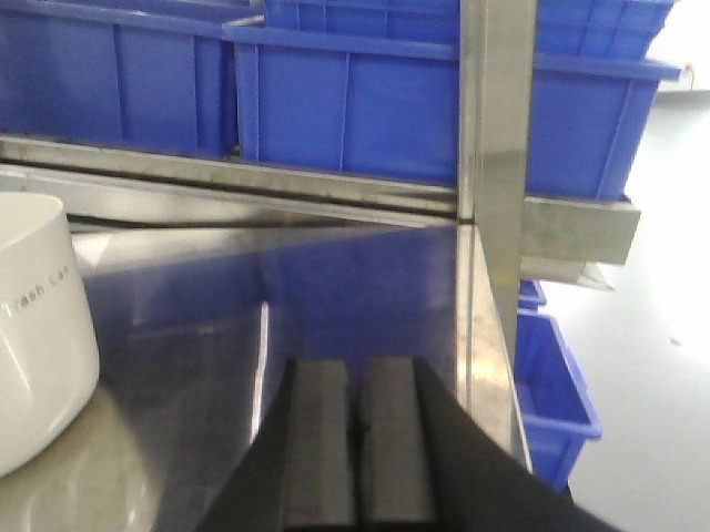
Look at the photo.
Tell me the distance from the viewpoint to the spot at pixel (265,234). approx. 21.6 in
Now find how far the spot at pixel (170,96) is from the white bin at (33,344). approx. 17.9 in
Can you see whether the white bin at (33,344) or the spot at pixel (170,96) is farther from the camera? the spot at pixel (170,96)
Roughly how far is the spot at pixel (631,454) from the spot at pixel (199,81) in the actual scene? approx. 45.1 in
